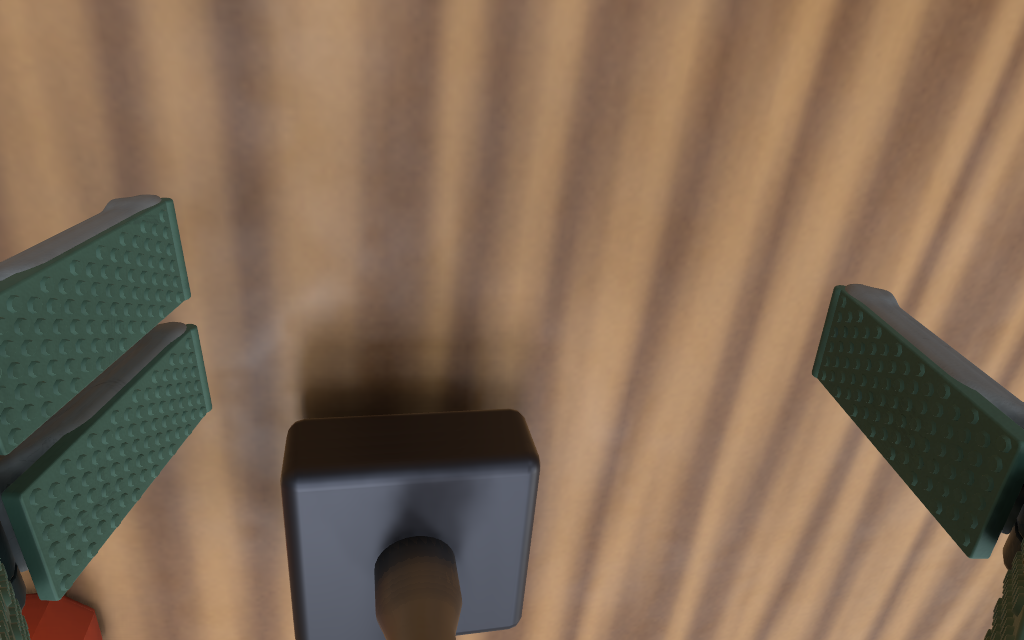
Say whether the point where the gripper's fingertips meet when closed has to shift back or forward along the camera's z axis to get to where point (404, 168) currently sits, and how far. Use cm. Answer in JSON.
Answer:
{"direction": "forward", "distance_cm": 10.9}

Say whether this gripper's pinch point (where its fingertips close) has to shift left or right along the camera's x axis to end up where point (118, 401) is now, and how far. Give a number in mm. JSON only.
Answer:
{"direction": "left", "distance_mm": 84}

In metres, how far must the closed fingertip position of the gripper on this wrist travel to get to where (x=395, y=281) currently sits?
0.143

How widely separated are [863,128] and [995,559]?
39.1cm

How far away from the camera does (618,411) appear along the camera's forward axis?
1.211ft

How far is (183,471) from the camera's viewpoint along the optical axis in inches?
13.00

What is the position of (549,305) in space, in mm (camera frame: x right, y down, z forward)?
(18, -7, 330)

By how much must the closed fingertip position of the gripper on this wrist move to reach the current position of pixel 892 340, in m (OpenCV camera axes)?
(0.084, 0.004, -0.030)

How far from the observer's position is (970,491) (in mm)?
122

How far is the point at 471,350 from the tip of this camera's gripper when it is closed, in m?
0.158

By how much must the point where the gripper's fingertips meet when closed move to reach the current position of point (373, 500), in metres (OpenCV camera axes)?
(-0.057, 0.075, 0.102)

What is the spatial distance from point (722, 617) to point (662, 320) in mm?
256

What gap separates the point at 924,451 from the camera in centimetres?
13.4

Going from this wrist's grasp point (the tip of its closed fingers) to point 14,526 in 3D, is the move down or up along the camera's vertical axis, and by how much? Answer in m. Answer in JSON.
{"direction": "down", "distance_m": 0.037}

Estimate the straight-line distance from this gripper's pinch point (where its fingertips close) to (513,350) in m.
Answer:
0.162

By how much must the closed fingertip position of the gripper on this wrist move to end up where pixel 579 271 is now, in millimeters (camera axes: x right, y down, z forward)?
(33, -23, 148)

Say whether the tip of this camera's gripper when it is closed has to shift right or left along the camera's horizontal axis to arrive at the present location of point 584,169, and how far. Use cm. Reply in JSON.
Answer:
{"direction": "right", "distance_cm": 3.3}

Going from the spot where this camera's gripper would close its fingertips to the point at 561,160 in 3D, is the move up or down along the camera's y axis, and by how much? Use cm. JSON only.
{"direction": "up", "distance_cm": 7.1}

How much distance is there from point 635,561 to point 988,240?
276mm

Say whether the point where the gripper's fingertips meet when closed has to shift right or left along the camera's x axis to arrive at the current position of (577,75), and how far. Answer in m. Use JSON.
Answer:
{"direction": "right", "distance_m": 0.028}
